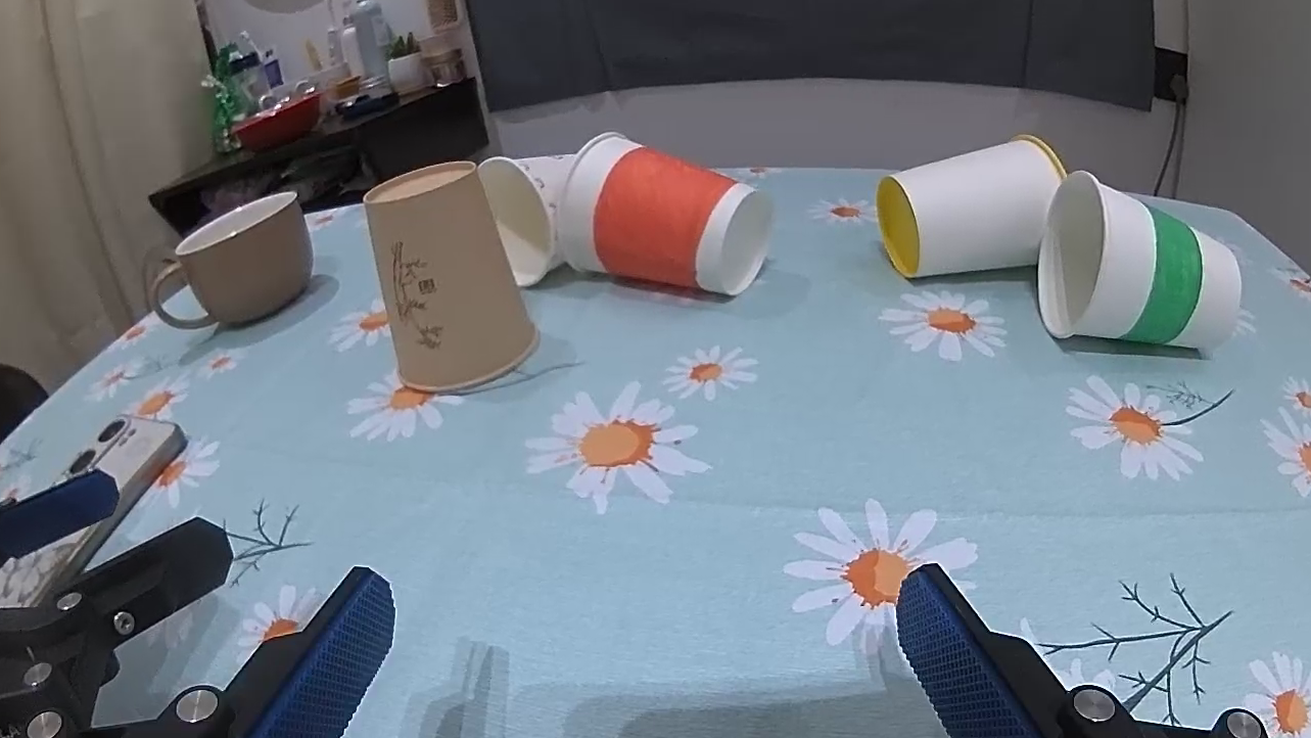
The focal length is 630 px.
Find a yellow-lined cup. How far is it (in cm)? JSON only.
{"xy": [965, 213], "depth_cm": 25.9}
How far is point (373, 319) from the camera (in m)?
0.344
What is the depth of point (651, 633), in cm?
15.6
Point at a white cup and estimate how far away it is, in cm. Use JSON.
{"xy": [1124, 268], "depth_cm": 18.9}
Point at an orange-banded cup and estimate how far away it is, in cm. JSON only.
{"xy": [641, 213], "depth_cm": 28.5}
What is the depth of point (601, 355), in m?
0.272
